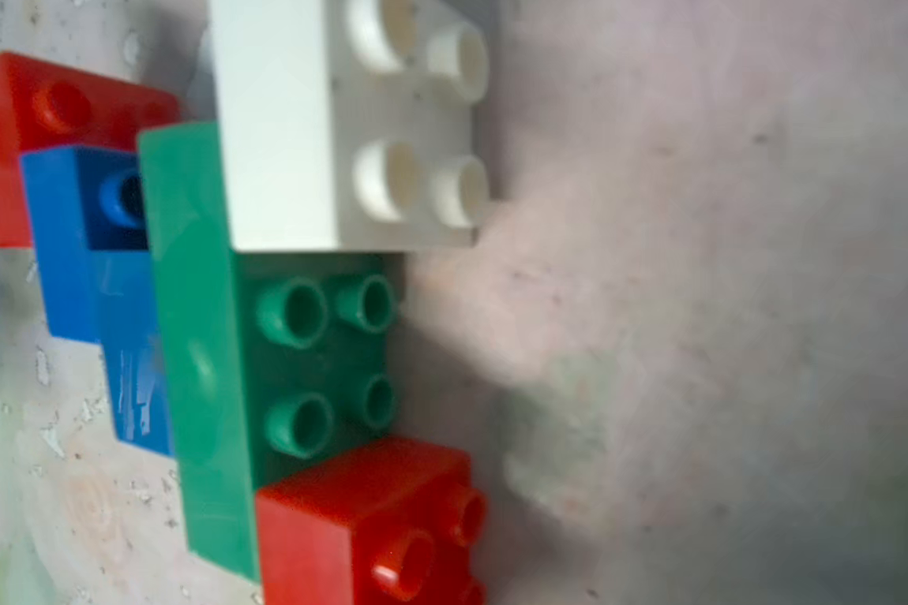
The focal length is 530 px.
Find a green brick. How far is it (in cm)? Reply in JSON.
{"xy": [272, 323], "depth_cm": 7.6}
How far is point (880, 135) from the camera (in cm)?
6.1
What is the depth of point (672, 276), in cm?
7.5
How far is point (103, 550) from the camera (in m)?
0.183
